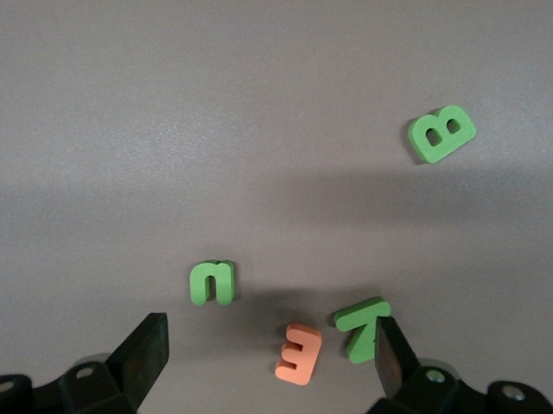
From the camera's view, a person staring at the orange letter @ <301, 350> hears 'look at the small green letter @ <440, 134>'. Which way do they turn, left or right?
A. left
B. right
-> B.
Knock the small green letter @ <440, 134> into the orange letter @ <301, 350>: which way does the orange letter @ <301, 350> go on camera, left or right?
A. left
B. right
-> A.
